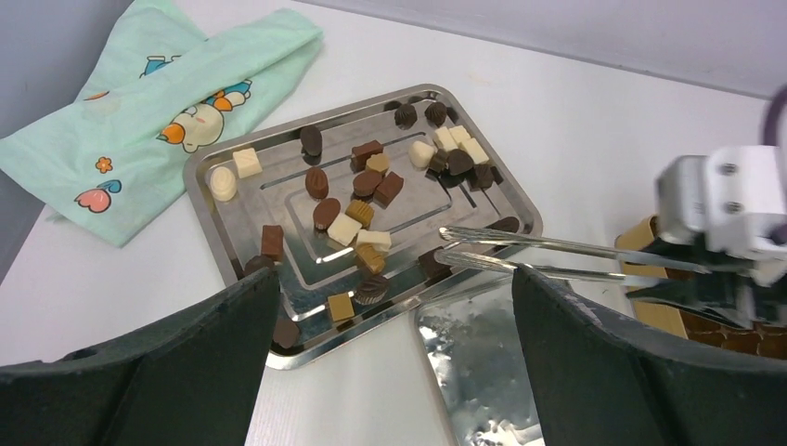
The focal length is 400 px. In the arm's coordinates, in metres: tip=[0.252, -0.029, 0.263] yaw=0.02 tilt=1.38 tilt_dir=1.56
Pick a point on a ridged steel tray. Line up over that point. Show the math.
Ridged steel tray: at (279, 138)
Where the gripper would land: (351, 373)
Error right in the picture ≈ -0.097 m
Error up in the picture ≈ 0.254 m
Picture right, in the arm's axes = (cos(yaw), sin(yaw)) = (cos(0.02), sin(0.02)) = (1.000, 0.020)
Picture up, in the arm's axes = (-sin(yaw), cos(yaw)) = (-0.020, 1.000)
Move = error right · picture right + error up · picture up = -0.097 · (1.000, 0.020) + 0.254 · (-0.020, 1.000) = (-0.102, 0.252) m
New position = tip + move = (0.252, -0.029) + (-0.102, 0.252) = (0.150, 0.223) m
Length of the move = √((-0.102)² + 0.252²) = 0.272 m
Already lined up (within 0.02 m)? 0.272 ≥ 0.02, so no
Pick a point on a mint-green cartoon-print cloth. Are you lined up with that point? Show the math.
Mint-green cartoon-print cloth: at (149, 111)
Where the gripper would land: (351, 373)
Error right in the picture ≈ -0.225 m
Error up in the picture ≈ 0.246 m
Picture right, in the arm's axes = (cos(yaw), sin(yaw)) = (cos(0.02), sin(0.02)) = (1.000, 0.020)
Picture up, in the arm's axes = (-sin(yaw), cos(yaw)) = (-0.020, 1.000)
Move = error right · picture right + error up · picture up = -0.225 · (1.000, 0.020) + 0.246 · (-0.020, 1.000) = (-0.230, 0.241) m
New position = tip + move = (0.252, -0.029) + (-0.230, 0.241) = (0.022, 0.212) m
Length of the move = √((-0.230)² + 0.241²) = 0.333 m
Lined up (within 0.02 m)? 0.333 ≥ 0.02, so no
